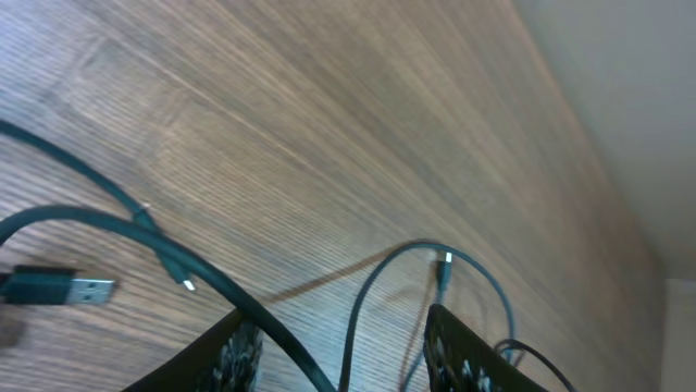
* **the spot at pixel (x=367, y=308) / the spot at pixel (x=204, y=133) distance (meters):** 0.142
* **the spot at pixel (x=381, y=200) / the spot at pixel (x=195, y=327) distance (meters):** 0.132
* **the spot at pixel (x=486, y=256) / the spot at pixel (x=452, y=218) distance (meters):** 0.059
